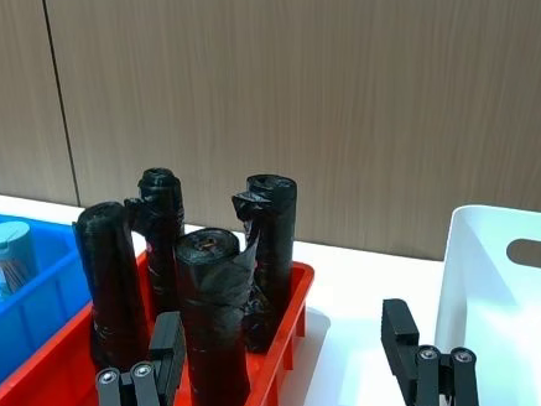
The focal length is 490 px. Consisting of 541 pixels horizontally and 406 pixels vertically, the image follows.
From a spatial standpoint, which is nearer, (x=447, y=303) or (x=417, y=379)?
(x=417, y=379)

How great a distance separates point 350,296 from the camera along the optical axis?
559 mm

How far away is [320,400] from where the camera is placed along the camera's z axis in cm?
42.6

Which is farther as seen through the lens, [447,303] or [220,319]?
[447,303]

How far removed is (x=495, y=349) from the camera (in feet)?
1.560

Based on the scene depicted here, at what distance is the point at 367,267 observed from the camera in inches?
24.05

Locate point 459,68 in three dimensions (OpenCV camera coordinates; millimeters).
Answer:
(204, -145, 514)

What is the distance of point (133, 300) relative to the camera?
15.82 inches

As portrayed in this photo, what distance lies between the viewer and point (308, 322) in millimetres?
519

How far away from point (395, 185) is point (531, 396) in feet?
0.860

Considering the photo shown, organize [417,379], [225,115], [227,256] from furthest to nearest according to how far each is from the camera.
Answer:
[225,115] → [227,256] → [417,379]

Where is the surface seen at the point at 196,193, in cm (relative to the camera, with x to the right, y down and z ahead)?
(-10.5, -1.4, 69.3)

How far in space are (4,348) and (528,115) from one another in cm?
56.1

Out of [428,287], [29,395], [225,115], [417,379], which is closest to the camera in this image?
[417,379]

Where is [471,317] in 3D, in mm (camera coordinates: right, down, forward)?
(209, 119, 515)

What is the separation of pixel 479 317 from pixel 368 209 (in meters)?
0.179

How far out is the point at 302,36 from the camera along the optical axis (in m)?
0.553

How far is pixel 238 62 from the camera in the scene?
23.28 inches

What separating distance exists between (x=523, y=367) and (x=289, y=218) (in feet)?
0.839

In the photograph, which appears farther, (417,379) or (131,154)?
(131,154)

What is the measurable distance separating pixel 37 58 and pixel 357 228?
19.92 inches

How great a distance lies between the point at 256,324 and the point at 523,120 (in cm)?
35.3

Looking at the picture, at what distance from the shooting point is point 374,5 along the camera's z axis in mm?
515
